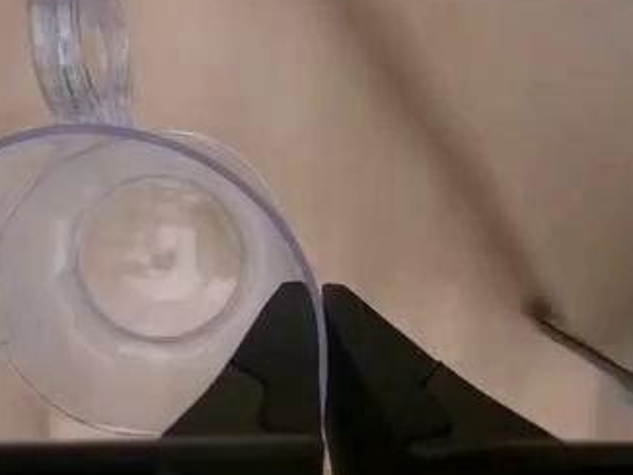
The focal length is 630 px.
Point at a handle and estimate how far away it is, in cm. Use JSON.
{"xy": [80, 41], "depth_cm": 27.3}
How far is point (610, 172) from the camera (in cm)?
26.3
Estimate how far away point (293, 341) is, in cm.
8.1
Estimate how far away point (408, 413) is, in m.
0.064
